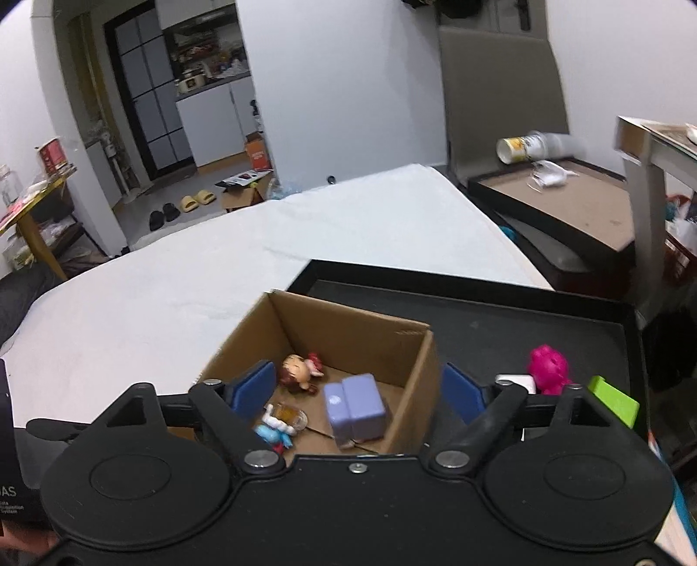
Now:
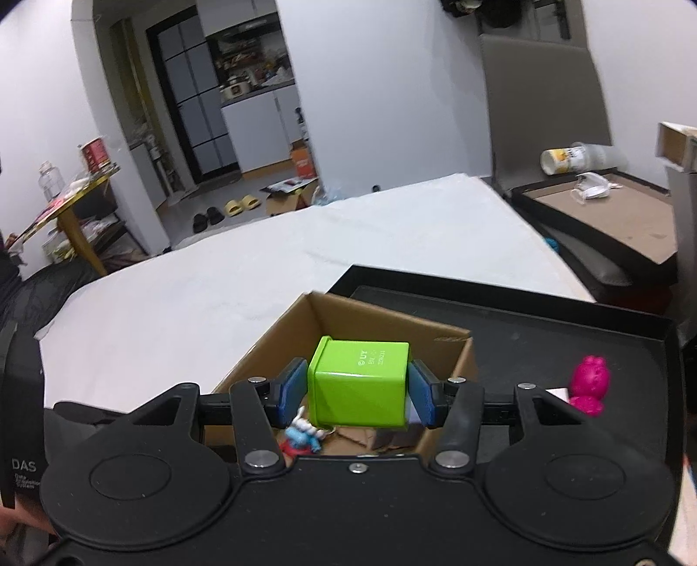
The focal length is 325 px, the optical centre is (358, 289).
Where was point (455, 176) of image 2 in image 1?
[411, 166]
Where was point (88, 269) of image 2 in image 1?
[49, 275]
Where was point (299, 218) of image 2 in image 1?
[257, 214]
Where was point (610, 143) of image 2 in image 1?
[567, 131]
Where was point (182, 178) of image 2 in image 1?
[137, 175]
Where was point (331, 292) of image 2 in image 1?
[292, 289]
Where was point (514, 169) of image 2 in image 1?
[470, 158]
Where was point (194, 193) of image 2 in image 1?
[150, 189]
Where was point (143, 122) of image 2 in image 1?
[99, 120]
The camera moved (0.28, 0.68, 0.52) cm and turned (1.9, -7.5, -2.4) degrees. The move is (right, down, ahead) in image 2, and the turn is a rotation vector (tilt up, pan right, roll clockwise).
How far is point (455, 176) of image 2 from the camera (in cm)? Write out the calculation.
Match in image 1: (411, 166)
Lens distortion: too large to triangulate
Depth by eye ≈ 69.2 cm
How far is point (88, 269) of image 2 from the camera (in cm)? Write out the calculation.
Match in image 1: (49, 275)
Lens distortion: too large to triangulate
Depth by eye ≈ 93.2 cm
